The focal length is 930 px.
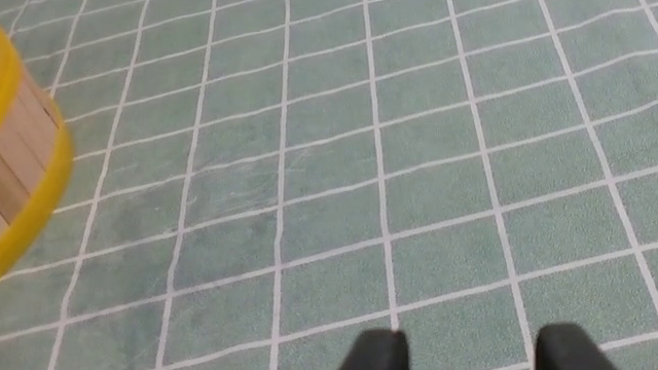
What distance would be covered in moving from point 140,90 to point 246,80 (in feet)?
0.220

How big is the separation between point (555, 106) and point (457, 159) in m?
0.053

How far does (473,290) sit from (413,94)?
0.137 meters

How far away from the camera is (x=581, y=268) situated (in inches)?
13.65

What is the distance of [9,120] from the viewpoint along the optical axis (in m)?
0.464

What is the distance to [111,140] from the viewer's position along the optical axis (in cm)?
51.9

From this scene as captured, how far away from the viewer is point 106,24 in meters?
0.626

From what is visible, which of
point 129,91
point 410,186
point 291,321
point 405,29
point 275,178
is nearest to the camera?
point 291,321

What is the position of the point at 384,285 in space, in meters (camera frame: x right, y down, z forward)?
(0.022, 0.040, 0.374)

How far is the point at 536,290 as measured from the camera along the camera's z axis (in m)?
0.346

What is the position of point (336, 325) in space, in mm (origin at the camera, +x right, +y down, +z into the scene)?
(3, 55, 366)

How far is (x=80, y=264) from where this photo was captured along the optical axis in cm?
44.8

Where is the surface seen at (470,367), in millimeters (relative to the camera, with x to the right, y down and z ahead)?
(50, 65, 331)

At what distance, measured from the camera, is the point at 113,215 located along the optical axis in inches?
18.41

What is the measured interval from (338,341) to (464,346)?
50 millimetres

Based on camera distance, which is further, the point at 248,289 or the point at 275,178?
the point at 275,178

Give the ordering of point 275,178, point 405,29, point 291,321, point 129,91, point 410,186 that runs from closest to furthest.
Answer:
point 291,321 < point 410,186 < point 275,178 < point 405,29 < point 129,91

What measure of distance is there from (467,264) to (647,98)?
0.391 feet

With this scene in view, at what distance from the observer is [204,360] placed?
0.377 metres

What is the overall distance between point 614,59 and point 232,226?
0.196m

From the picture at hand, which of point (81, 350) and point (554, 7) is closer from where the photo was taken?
point (81, 350)

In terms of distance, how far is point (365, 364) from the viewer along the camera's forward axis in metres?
0.105

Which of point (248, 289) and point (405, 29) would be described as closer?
point (248, 289)
